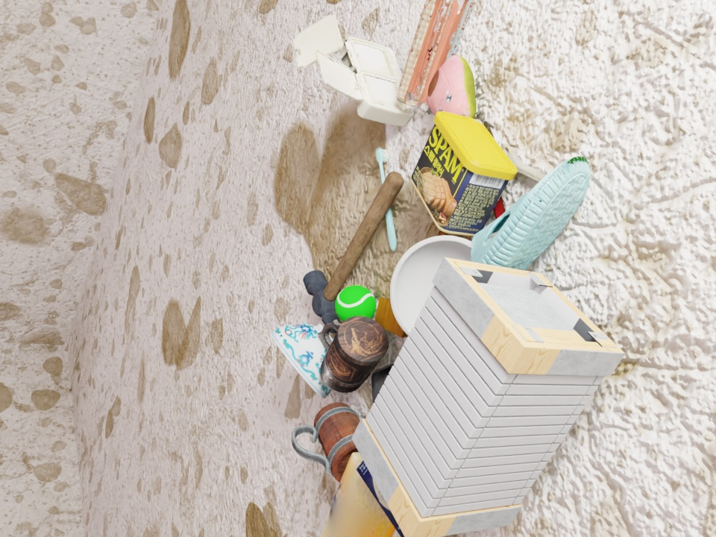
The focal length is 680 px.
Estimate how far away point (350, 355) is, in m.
1.026
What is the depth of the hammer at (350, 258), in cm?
113.0
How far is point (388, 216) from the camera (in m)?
1.095
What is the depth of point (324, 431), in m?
1.019
